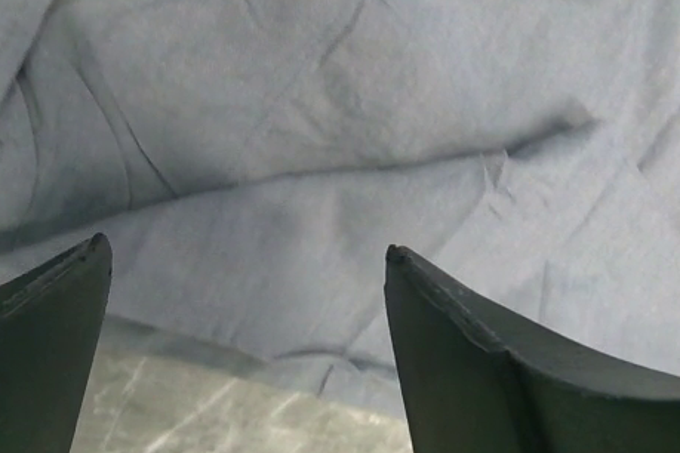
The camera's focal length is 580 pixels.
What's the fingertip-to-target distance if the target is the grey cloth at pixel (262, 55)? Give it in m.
about 0.086m
